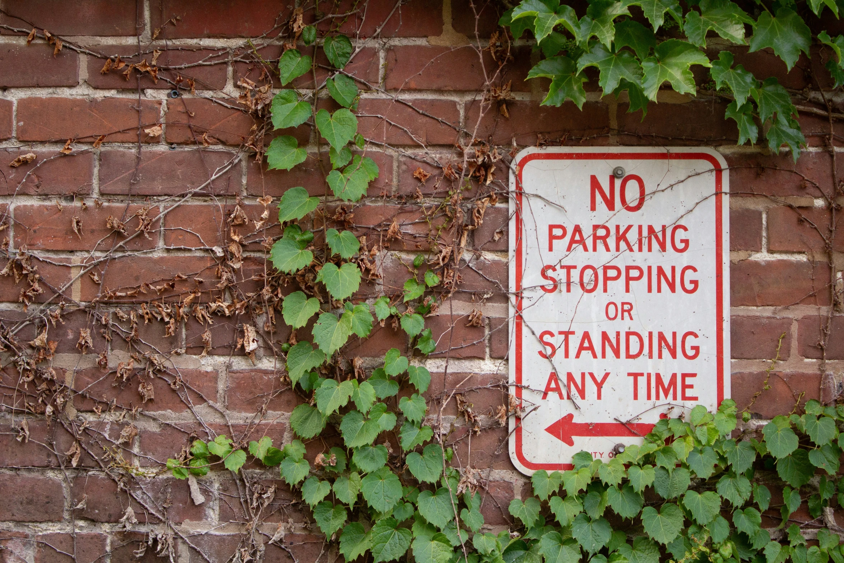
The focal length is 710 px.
| estimated depth of the green ivy leaf at (672, 67) (inches) | 35.8 |
| the red brick at (90, 230) → the green ivy leaf at (672, 67) length (inches) | 32.4 |
| the weathered brick at (86, 118) distance from point (262, 142) (inches) | 9.9 |
| distance from camera to the weathered brick at (86, 118) (inches) | 39.3 |
| point (110, 35) ↔ point (843, 227) distance (inches) | 42.1 |
